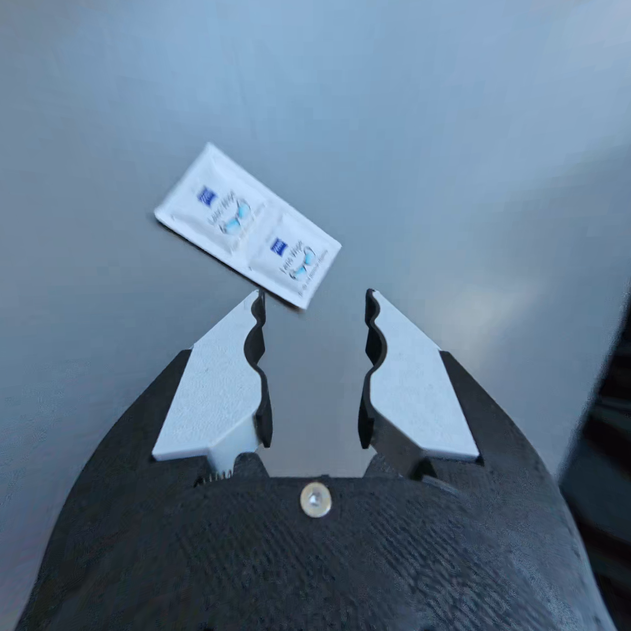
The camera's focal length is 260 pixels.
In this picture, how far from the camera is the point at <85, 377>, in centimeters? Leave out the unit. 13.4
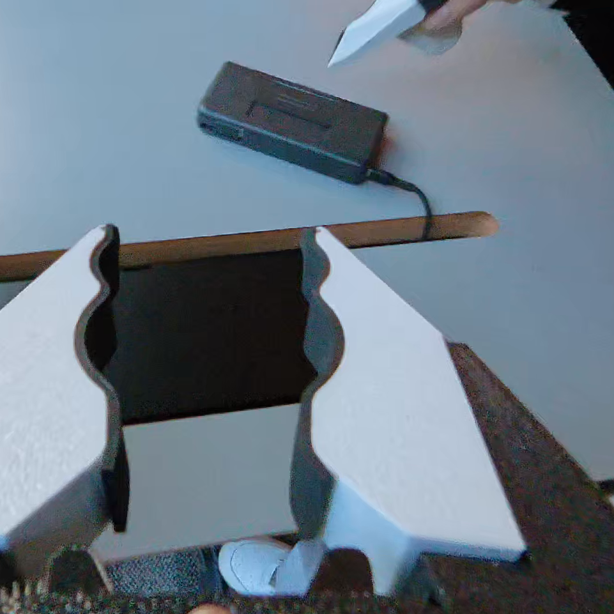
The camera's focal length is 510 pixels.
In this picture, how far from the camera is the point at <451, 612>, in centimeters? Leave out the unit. 6.1
